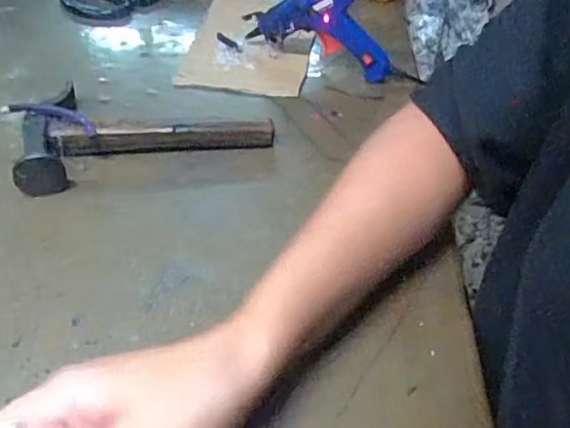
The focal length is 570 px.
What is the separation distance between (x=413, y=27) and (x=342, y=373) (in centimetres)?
46.9

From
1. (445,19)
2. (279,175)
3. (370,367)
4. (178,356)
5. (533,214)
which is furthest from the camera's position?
(445,19)

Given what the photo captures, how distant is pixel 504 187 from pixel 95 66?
0.402m

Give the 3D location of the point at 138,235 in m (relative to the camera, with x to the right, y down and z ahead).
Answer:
(-0.100, 0.014, 0.400)

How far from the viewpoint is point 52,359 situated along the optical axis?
1.074 ft

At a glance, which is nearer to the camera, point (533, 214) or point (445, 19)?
point (533, 214)

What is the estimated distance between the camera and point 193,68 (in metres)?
0.543

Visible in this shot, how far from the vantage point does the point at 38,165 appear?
1.327 feet

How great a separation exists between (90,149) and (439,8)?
15.66 inches

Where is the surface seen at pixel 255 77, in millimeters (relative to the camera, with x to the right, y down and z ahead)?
(-28, -129, 535)

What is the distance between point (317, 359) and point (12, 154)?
0.953ft

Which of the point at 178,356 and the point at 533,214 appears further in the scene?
the point at 533,214

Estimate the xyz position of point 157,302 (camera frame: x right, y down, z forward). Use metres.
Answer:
(-0.078, 0.054, 0.360)

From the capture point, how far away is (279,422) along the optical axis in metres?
0.303

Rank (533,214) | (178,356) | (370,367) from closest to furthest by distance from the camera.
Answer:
(178,356) → (533,214) → (370,367)

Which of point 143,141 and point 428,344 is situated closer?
point 428,344

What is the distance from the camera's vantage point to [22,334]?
0.335 meters

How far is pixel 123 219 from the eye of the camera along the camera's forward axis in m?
0.412

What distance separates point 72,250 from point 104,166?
8.9 centimetres

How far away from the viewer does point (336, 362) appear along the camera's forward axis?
0.328 meters

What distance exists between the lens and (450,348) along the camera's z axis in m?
0.334

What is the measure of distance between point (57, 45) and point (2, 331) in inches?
13.47

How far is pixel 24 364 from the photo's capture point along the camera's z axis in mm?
324
